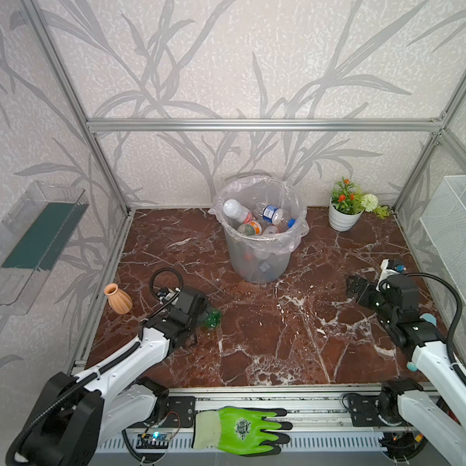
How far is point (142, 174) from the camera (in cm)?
113.2
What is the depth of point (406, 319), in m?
0.625
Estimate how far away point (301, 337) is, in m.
0.880
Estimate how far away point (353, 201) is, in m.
1.054
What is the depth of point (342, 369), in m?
0.826
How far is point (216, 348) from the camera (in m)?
0.860
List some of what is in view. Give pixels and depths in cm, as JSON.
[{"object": "white bottle red cap", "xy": [233, 208], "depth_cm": 87.2}, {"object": "green bottle yellow cap", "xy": [216, 318], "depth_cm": 87.6}, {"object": "terracotta ribbed vase", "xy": [121, 302], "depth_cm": 87.5}, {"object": "potted plant white pot", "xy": [339, 221], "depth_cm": 109.4}, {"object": "grey mesh waste bin", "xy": [258, 264], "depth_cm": 91.8}, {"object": "green work glove", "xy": [230, 430], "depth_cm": 71.4}]
